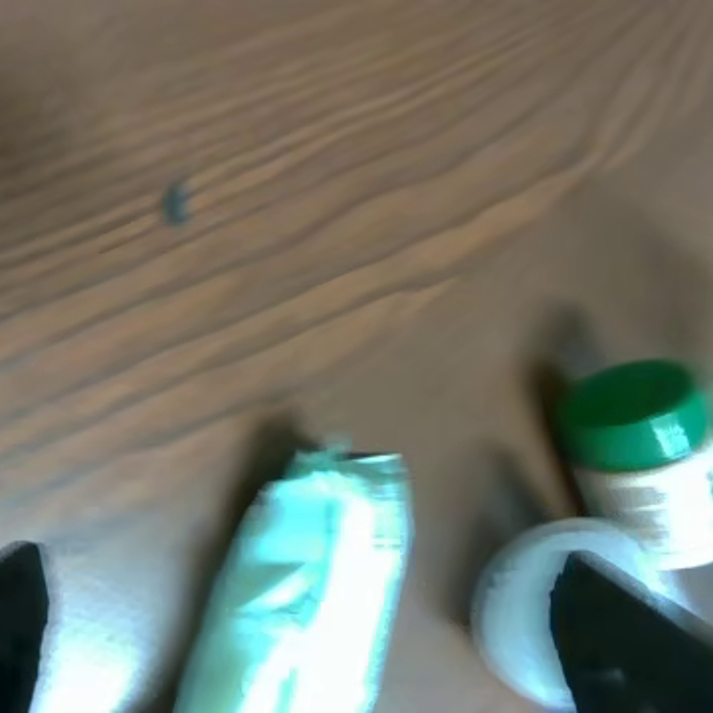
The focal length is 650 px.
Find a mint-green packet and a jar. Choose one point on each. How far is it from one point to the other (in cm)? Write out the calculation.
Mint-green packet: at (300, 612), depth: about 21.0 cm
Jar: at (648, 448), depth: about 28.7 cm
Offset across the image: about 16.3 cm
Depth offset = 28.7 - 21.0 = 7.7 cm
Total distance = sqrt(offset across the image^2 + depth offset^2) = sqrt(16.3^2 + 7.7^2) = 18.0 cm
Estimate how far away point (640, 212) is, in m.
0.39
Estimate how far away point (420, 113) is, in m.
0.29
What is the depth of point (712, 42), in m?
0.44
